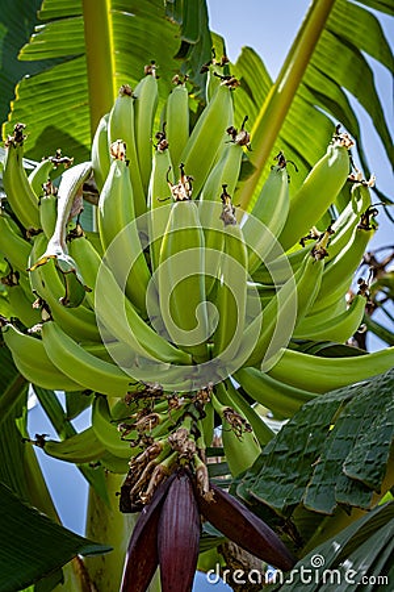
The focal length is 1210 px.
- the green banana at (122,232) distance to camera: 102.0 centimeters
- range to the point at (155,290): 102.0 centimeters
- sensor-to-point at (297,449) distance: 84.3 centimeters
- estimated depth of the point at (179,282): 97.2 centimeters
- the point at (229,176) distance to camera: 104.5 centimeters
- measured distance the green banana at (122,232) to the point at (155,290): 5.6 centimeters
